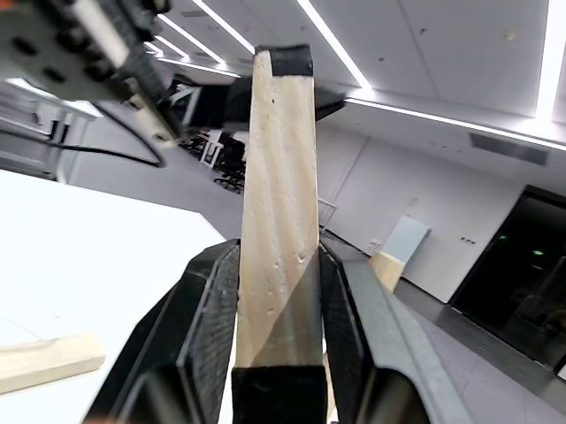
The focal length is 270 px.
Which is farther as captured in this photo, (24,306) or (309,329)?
(24,306)

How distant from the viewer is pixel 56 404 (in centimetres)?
21.7

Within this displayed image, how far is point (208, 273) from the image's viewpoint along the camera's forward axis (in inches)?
2.70

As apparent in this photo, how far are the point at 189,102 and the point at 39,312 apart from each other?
291 millimetres

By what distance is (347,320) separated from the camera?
6.0cm

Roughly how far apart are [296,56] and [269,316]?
10.7cm

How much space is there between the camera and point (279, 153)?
103 millimetres

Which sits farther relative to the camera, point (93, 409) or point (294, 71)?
point (294, 71)

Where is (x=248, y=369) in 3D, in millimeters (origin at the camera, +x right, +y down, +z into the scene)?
(-10, 43, 81)

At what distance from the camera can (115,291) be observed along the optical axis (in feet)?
1.234

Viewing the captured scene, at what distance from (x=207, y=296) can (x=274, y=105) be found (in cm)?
8.2

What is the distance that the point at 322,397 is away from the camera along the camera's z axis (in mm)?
78

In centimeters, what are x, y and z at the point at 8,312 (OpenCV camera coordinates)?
(-28.2, 8.8, 27.1)

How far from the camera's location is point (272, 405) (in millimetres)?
79

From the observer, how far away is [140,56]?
14.6 cm

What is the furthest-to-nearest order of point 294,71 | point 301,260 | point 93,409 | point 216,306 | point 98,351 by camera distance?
point 98,351, point 294,71, point 301,260, point 216,306, point 93,409

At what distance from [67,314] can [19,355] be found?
90mm
